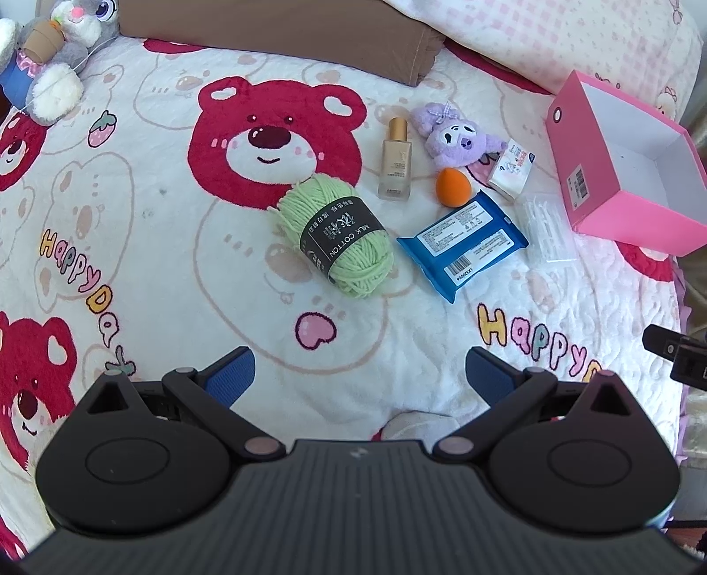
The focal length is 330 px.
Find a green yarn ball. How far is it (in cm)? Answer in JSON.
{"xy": [336, 239], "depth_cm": 26.9}
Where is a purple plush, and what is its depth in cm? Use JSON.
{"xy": [455, 134], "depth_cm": 35.6}
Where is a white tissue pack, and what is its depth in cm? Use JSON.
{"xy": [512, 166], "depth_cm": 36.5}
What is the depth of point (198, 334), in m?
0.296
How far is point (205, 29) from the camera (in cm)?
40.2
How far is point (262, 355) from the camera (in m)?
0.297
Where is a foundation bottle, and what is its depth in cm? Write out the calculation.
Position in the image: (395, 161)
Opposite edges: (382, 157), (411, 159)
Size in the image = sqrt((411 - 382)**2 + (159 - 157)**2) = 29 px
True size ~ 3.2 cm
Distance from the camera = focal length * true size / size in the image = 330 * 3.2 / 29 = 36.4 cm
